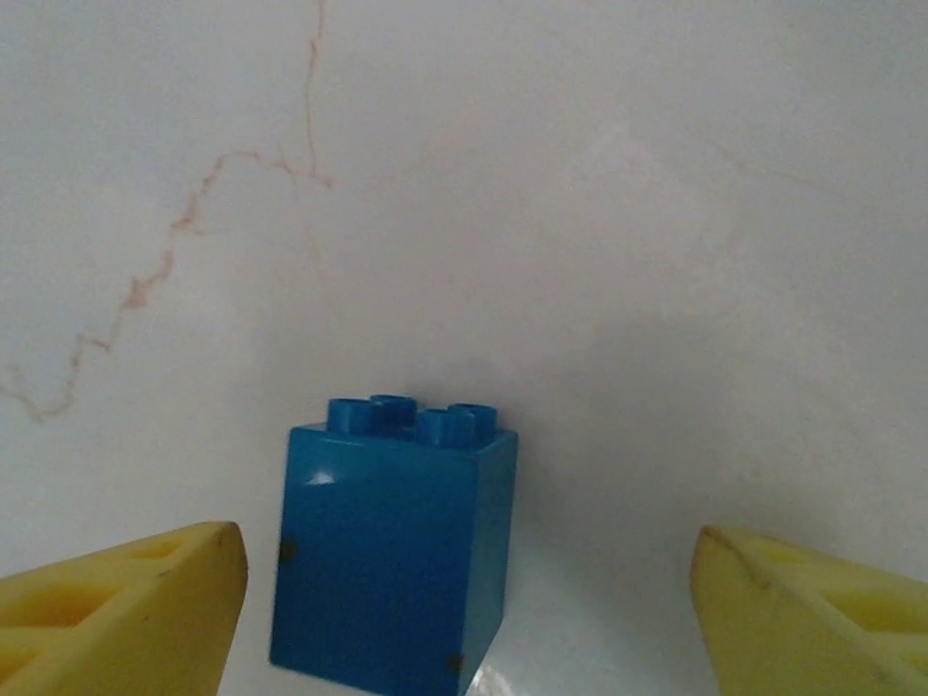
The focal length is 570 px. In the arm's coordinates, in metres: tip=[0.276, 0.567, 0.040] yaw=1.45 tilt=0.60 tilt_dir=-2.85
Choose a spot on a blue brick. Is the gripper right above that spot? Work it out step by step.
Blue brick: at (392, 544)
Spot straight below the gripper: (469, 551)
Error right in the picture ≈ -0.009 m
Error up in the picture ≈ 0.004 m
Picture right, in the arm's axes = (cos(yaw), sin(yaw)) = (cos(1.45), sin(1.45)) = (0.121, 0.993)
Picture up, in the arm's axes = (-sin(yaw), cos(yaw)) = (-0.993, 0.121)
Move = error right × picture right + error up × picture up = -0.009 × (0.121, 0.993) + 0.004 × (-0.993, 0.121) = (-0.005, -0.008) m
Target = tip + move = (0.276, 0.567) + (-0.005, -0.008) = (0.271, 0.559) m
Distance to move = √((-0.005)² + (-0.008)²) = 0.009 m
Lined up (within 0.02 m)? 0.009 < 0.02, so yes
